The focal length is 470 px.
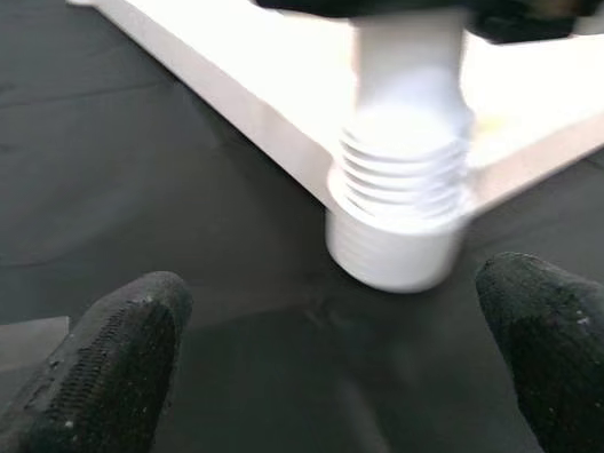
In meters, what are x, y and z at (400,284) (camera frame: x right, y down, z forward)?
(0.037, 0.022, 0.175)

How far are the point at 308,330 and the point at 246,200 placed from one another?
0.258ft

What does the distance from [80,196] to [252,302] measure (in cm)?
11.4

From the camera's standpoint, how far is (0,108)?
302 mm

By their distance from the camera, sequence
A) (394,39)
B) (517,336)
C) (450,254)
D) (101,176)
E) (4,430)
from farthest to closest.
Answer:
1. (101,176)
2. (450,254)
3. (394,39)
4. (517,336)
5. (4,430)

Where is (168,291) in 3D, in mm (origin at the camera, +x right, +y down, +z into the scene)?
(-25, 12, 88)

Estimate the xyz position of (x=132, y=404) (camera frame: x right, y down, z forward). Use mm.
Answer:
(-26, 28, 72)

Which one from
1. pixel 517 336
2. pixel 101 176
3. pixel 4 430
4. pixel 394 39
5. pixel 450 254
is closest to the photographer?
pixel 4 430

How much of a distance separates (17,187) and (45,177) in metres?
0.013

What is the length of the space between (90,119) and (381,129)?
0.706 feet

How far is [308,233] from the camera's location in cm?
20.4

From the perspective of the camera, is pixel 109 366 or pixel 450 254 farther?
pixel 450 254

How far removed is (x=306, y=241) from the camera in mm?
200

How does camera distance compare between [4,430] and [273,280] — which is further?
[273,280]

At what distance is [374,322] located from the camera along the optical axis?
168 millimetres

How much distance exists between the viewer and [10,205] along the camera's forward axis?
0.225 meters

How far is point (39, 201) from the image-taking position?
22.8cm

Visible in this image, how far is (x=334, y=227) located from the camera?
17.8 centimetres

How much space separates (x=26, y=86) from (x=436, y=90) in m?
0.306

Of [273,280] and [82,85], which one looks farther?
[82,85]

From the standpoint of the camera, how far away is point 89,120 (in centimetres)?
28.5

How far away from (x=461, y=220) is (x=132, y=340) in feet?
0.392

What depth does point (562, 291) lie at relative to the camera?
7.3 cm
